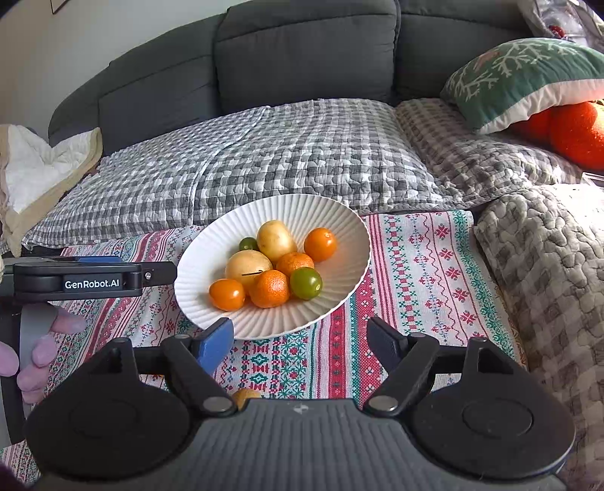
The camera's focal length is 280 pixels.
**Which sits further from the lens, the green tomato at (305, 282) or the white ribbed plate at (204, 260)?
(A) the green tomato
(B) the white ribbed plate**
(B) the white ribbed plate

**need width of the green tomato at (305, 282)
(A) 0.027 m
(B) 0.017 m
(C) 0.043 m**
(A) 0.027 m

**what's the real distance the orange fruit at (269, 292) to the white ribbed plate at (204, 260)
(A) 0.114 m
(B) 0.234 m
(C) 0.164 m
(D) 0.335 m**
(A) 0.114 m

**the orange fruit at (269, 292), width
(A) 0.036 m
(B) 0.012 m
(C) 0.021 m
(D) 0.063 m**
(A) 0.036 m

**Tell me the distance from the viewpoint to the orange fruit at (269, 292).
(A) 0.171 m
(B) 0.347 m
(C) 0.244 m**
(C) 0.244 m

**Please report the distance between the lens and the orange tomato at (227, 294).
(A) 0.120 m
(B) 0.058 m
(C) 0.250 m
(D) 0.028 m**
(C) 0.250 m

